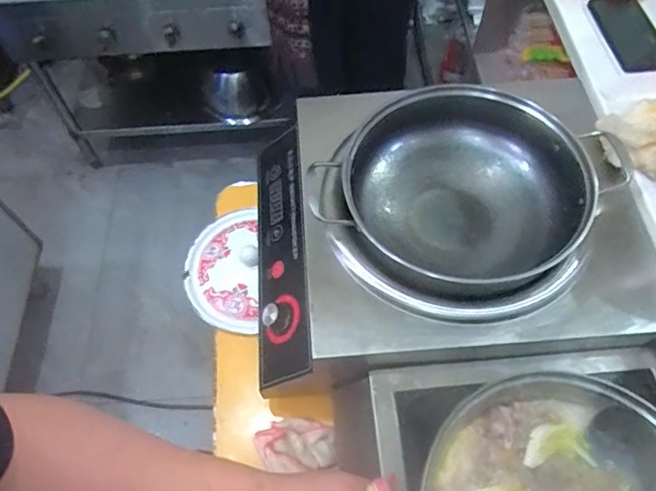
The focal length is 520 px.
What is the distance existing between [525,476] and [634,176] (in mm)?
394

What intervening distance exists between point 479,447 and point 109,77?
60.45 inches

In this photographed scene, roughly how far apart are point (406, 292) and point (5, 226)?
1.068 metres

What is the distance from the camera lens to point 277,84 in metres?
1.540

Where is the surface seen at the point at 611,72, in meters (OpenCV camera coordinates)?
(0.417, -0.254, 0.767)

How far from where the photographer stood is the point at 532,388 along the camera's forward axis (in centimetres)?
55.0

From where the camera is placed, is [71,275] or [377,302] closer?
[377,302]

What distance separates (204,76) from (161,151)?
34.0 centimetres

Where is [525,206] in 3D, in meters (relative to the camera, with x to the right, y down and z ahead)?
(0.267, -0.053, 0.705)

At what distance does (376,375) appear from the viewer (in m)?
0.609

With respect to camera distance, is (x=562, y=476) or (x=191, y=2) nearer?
(x=562, y=476)

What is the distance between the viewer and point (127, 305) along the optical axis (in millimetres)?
1534

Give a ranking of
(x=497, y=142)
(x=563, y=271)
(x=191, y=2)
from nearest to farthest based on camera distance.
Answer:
1. (x=563, y=271)
2. (x=497, y=142)
3. (x=191, y=2)

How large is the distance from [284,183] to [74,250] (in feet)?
3.704

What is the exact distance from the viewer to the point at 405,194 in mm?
729

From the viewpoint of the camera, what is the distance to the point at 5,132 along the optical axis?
185.5cm

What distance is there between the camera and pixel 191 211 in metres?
1.678

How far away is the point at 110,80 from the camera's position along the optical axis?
1615 millimetres

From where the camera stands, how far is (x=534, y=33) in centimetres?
129.2

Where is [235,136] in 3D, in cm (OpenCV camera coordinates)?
(-30.4, -35.4, 169.4)

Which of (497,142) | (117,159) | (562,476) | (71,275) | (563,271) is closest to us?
(562,476)

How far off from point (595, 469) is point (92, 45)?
1433 millimetres

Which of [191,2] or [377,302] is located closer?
[377,302]
